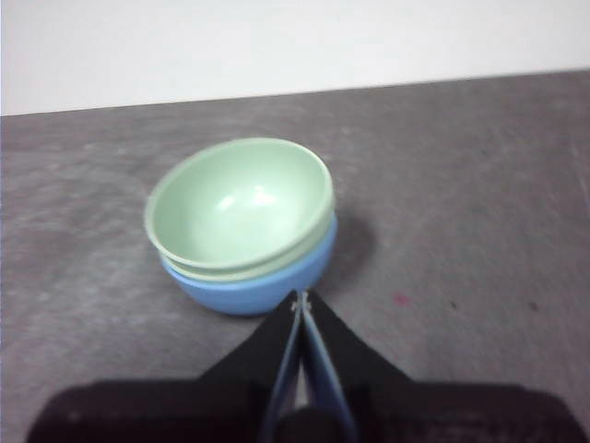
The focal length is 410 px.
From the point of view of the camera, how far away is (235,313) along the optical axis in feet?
0.979

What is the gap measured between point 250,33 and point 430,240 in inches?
20.09

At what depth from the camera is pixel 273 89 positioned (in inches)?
29.55

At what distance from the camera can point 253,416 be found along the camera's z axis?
2.45 inches

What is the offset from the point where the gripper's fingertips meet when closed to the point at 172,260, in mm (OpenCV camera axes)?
(-86, 1, 143)

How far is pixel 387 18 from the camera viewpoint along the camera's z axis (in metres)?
0.654

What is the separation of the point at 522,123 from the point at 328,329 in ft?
1.725

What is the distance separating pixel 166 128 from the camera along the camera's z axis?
2.283ft

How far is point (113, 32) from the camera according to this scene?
736 millimetres

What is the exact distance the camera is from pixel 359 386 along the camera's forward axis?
0.069 meters

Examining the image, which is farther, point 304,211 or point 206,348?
point 304,211

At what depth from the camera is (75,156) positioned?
2.134ft

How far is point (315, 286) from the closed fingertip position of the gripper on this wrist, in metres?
0.210

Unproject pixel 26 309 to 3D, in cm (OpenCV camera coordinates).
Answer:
(-24.2, 7.9, 36.6)

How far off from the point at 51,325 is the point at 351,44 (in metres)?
0.583

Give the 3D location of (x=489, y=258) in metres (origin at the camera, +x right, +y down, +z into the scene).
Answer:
(0.152, 0.031, 0.339)

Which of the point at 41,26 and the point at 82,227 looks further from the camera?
the point at 41,26

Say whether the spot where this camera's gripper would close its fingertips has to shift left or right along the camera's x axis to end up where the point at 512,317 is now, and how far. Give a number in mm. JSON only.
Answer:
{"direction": "right", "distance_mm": 145}

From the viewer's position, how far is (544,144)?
47.7cm

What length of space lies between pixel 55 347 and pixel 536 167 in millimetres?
477

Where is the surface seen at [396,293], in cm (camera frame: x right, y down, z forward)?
(7.3, 5.7, 32.3)

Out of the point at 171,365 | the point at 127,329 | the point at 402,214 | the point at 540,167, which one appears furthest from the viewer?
the point at 540,167

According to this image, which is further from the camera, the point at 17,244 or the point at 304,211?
the point at 17,244

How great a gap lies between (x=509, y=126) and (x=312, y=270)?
0.373 meters

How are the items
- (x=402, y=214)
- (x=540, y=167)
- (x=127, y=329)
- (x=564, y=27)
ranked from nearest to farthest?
(x=127, y=329), (x=402, y=214), (x=540, y=167), (x=564, y=27)

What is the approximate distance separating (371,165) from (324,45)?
303mm

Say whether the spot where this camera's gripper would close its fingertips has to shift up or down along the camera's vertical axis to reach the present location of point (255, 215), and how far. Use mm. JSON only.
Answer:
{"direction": "up", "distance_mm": 30}
